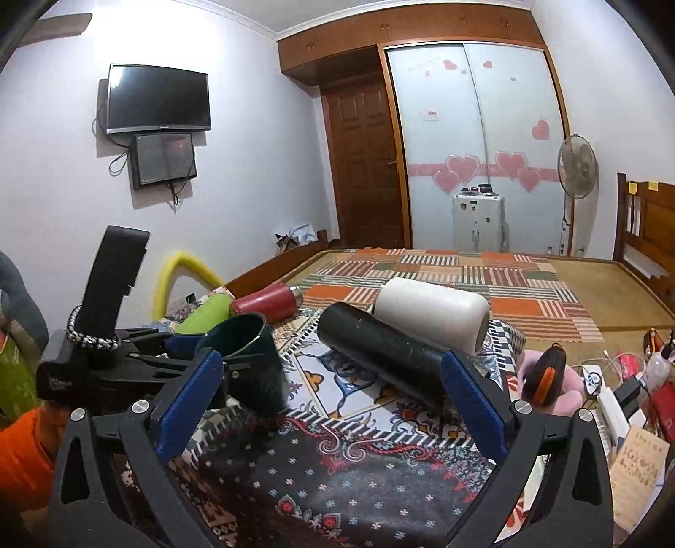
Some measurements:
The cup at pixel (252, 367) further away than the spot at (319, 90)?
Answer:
no
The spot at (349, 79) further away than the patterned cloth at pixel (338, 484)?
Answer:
yes
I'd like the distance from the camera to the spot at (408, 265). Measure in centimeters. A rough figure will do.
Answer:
117 cm
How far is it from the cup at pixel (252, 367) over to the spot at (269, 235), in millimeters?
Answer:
2009 mm
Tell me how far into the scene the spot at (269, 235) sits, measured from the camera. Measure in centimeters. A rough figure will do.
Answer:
209 cm
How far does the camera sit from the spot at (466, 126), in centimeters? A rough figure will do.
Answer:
160 cm
